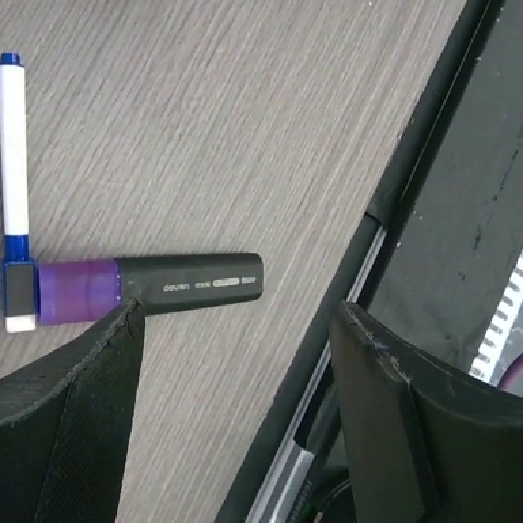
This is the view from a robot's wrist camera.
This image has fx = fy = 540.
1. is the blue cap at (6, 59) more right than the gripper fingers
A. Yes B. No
B
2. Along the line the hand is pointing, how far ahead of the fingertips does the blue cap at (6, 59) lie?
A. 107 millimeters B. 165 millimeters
A
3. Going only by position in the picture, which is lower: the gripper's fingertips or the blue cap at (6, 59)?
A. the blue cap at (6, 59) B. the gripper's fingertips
B
